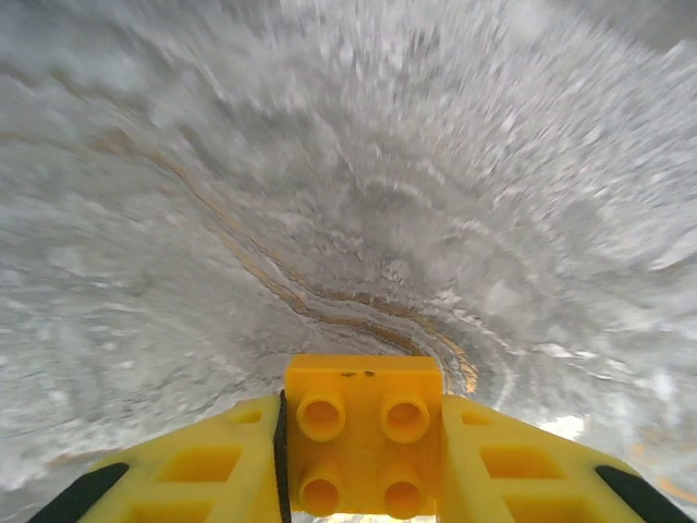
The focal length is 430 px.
[INFO] the marbled tabletop at x=359, y=196 depth estimate: 11 cm.
[INFO] camera depth of the surface at x=645, y=132: 11 cm.
[INFO] the surface at x=39, y=288 depth from viewpoint: 12 cm.
[INFO] closest to lens, the surface at x=649, y=335 or the surface at x=328, y=449: The surface at x=328, y=449.
